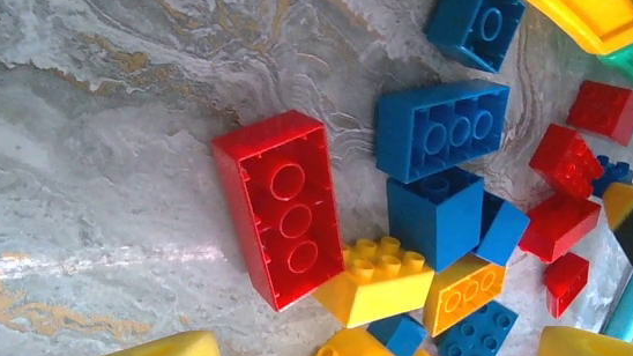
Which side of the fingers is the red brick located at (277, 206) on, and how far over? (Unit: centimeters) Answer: 3.2 left
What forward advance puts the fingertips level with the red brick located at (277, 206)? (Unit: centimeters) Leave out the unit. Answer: 6.4
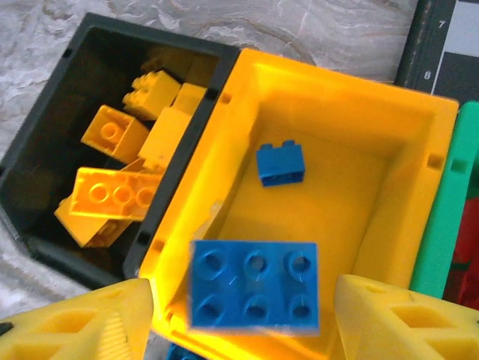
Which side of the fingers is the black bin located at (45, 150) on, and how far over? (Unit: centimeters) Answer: 13.7 left
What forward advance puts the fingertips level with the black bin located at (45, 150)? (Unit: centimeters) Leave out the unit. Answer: 12.3
